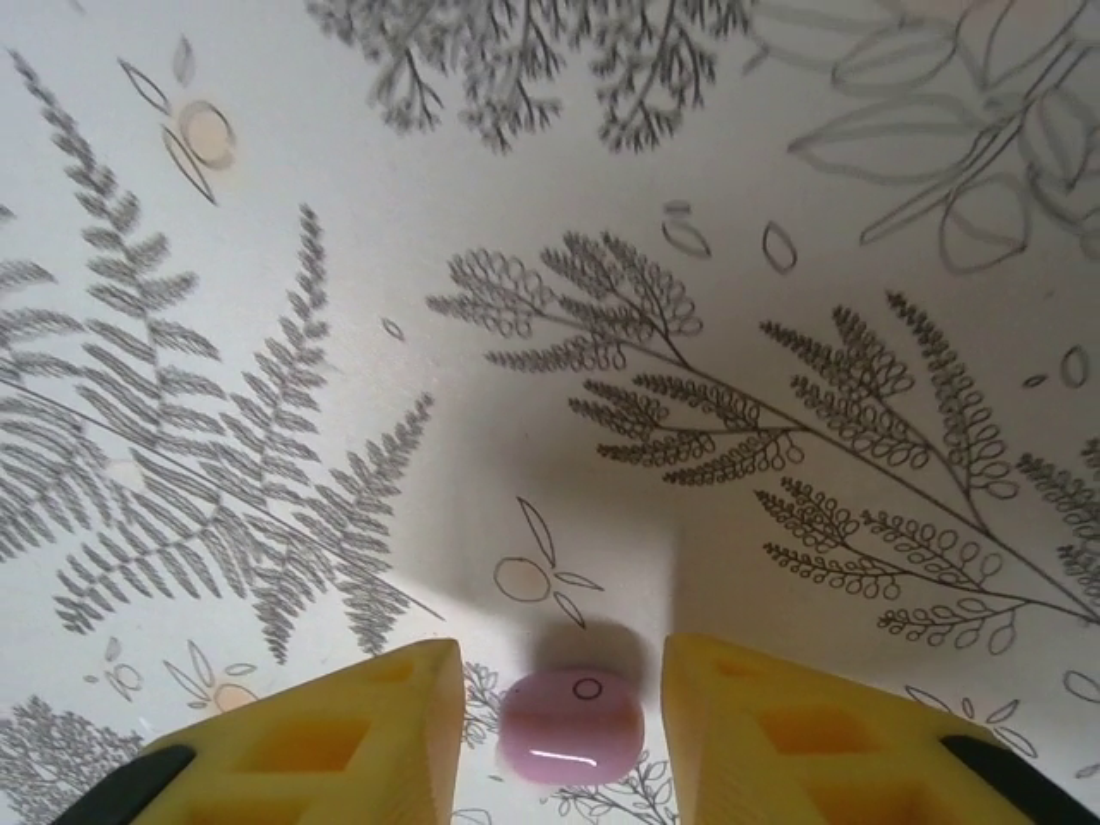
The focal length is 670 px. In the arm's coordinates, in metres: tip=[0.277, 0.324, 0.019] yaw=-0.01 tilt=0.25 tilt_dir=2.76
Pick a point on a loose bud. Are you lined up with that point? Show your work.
Loose bud: at (571, 729)
Going straight down, the gripper lands at: (575, 630)
Gap right in the image: about 0.001 m
Gap up in the image: about -0.009 m
Image right, in the arm's axes = (cos(yaw), sin(yaw)) = (cos(-0.01), sin(-0.01)) = (1.000, -0.010)
Image up, in the arm's axes = (-sin(yaw), cos(yaw)) = (0.010, 1.000)
Move = gap right * image right + gap up * image up = 0.001 * (1.000, -0.010) + (-0.009) * (0.010, 1.000) = (0.001, -0.009) m
Target = tip + move = (0.277, 0.324) + (0.001, -0.009) = (0.278, 0.315) m
Length of the move = sqrt(0.001^2 + (-0.009)^2) = 0.009 m
Lined up (within 0.02 m)? 0.009 < 0.02, so yes
